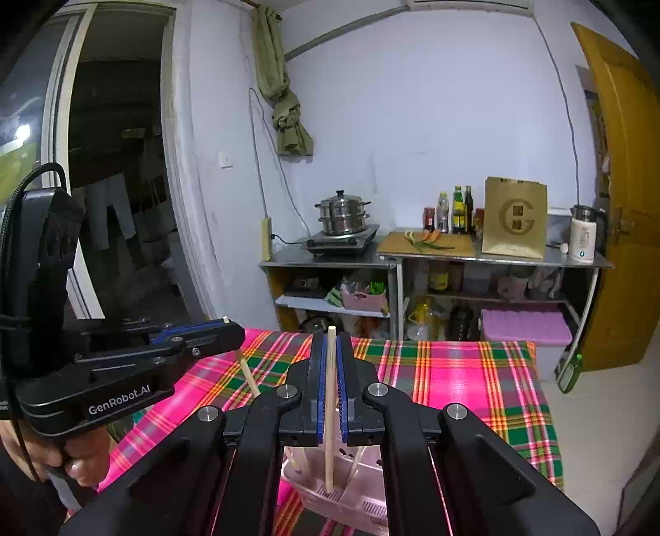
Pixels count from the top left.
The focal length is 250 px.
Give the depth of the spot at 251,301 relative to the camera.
1347 millimeters
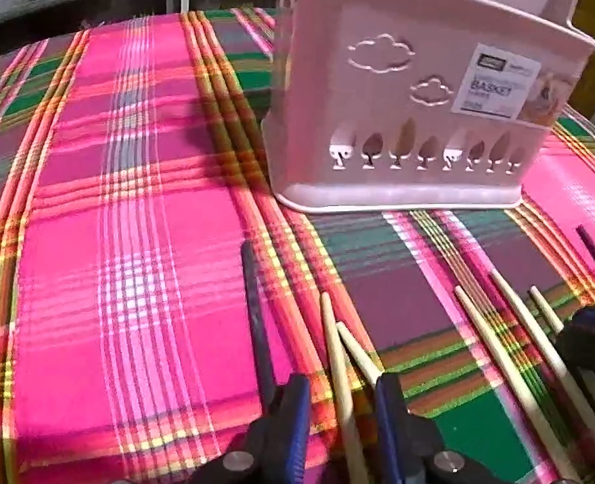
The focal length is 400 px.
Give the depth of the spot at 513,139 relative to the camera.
174 millimeters
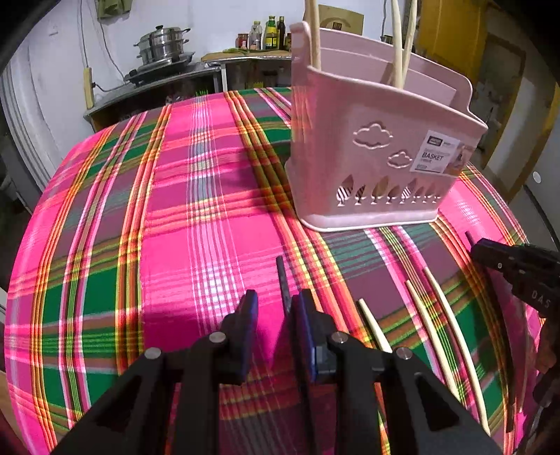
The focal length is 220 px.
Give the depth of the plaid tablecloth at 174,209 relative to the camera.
169 millimeters
